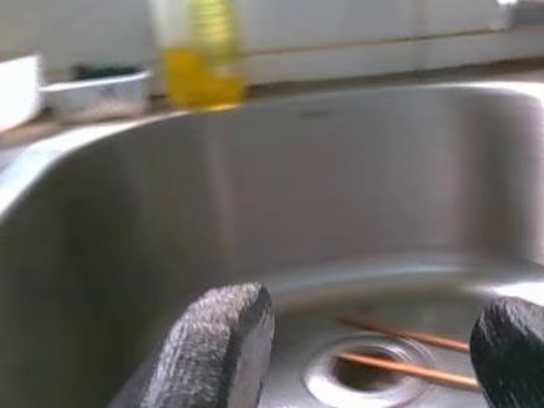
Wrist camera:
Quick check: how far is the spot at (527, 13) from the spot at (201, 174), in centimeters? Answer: That's roughly 30.4 cm.
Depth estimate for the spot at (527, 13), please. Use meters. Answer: The depth is 0.489 m.
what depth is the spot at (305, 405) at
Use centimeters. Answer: Estimated at 45.7 cm.
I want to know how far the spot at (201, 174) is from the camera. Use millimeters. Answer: Somewhere near 537 mm.
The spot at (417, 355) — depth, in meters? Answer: Depth: 0.495 m.
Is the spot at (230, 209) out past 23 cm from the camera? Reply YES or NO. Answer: YES
